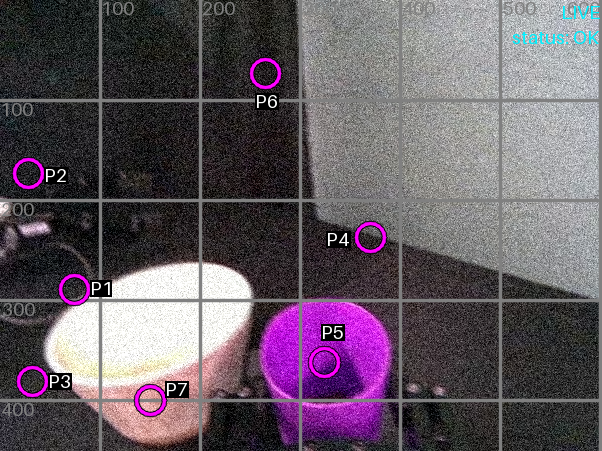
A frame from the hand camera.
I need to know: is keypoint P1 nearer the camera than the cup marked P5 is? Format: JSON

{"estimate": false}

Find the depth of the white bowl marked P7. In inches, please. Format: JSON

{"estimate_in": 8.0}

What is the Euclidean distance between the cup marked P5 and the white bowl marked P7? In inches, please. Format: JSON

{"estimate_in": 4.1}

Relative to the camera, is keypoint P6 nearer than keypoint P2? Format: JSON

{"estimate": false}

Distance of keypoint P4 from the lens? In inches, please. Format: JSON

{"estimate_in": 19.4}

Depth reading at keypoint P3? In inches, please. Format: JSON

{"estimate_in": 12.0}

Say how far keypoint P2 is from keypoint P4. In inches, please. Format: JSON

{"estimate_in": 24.7}

